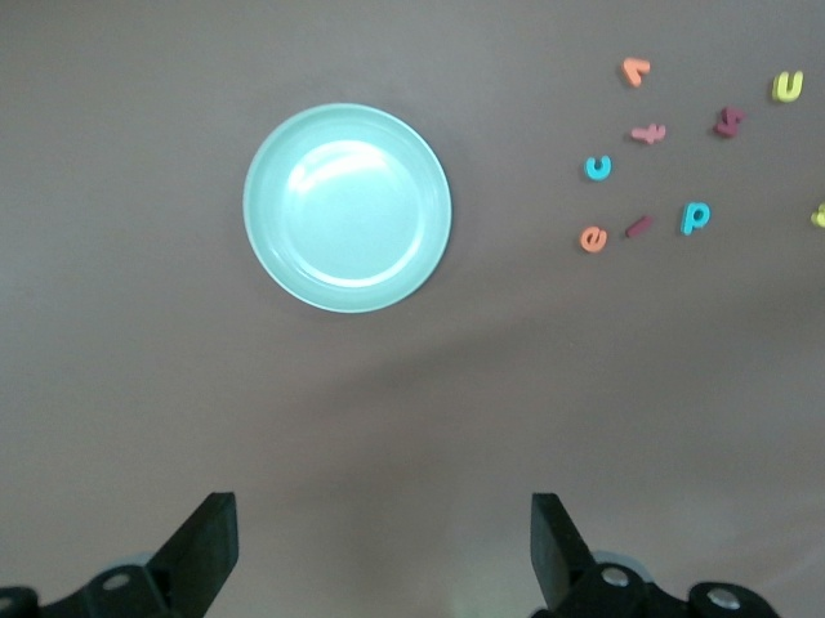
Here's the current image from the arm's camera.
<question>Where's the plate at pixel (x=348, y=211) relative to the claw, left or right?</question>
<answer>left</answer>
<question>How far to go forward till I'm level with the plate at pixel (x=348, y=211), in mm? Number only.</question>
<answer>347</answer>
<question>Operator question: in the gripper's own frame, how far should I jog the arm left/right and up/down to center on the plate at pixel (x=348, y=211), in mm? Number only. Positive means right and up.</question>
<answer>-58, 135</answer>
